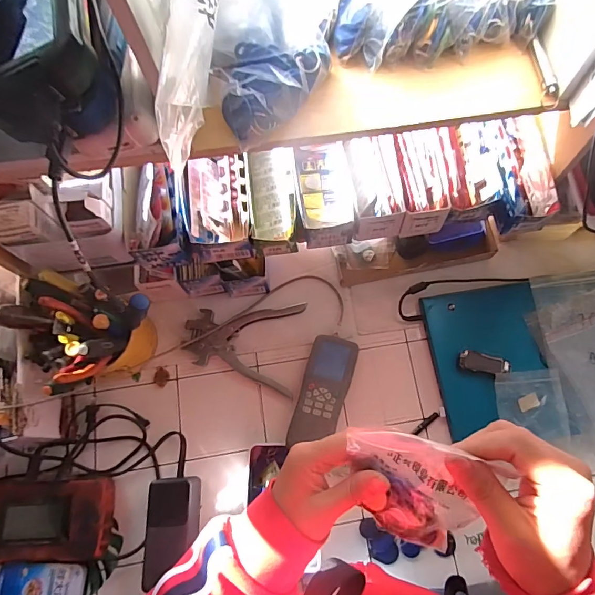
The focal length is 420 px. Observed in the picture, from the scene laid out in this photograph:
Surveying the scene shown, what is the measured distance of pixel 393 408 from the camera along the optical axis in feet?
1.934

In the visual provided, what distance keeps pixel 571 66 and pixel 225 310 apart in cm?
51.3

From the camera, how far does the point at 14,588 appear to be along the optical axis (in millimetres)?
522

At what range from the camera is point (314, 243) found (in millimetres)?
555

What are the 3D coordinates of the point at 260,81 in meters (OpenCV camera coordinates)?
(-0.028, -0.180, 0.378)

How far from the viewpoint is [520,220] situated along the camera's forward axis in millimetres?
508

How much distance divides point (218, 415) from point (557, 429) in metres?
0.477

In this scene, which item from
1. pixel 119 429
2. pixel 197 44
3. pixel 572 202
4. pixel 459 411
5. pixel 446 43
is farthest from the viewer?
pixel 119 429

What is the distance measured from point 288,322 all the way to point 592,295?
44.8cm

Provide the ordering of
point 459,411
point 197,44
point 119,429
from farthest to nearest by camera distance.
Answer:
point 119,429 → point 459,411 → point 197,44

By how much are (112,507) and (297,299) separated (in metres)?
0.378

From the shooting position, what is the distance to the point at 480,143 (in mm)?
543

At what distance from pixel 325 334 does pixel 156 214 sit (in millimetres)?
278

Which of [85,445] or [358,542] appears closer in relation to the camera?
[358,542]

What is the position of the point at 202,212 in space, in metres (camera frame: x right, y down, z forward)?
(-0.115, -0.103, 0.554)

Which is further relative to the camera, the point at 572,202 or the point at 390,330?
the point at 390,330

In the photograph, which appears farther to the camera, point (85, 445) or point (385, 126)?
point (85, 445)

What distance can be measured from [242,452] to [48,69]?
0.473 meters

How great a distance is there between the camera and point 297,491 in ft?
0.913

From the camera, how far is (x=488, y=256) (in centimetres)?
63.2

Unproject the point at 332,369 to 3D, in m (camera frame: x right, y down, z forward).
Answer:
(0.052, 0.103, 0.576)

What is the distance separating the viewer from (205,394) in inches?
24.40

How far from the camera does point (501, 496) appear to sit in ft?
0.674
